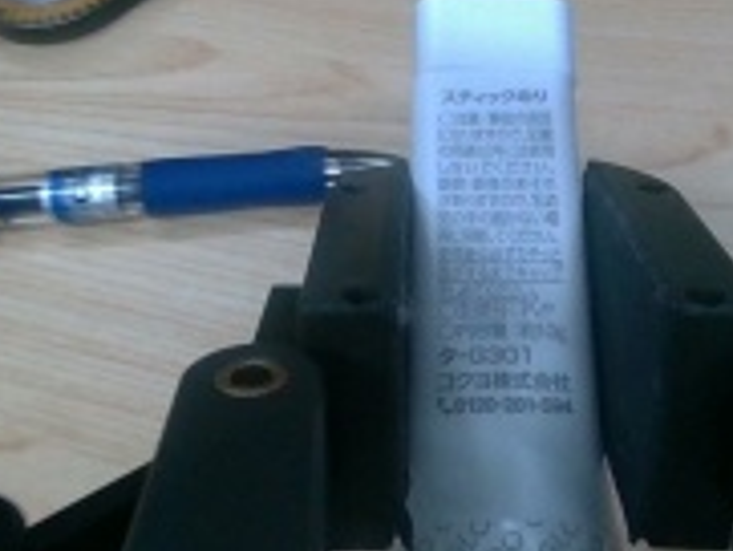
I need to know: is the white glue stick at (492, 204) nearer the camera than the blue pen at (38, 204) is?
Yes.
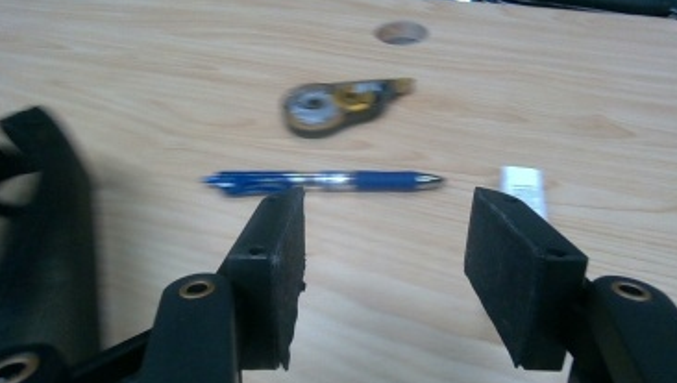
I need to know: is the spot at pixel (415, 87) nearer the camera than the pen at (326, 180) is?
No.
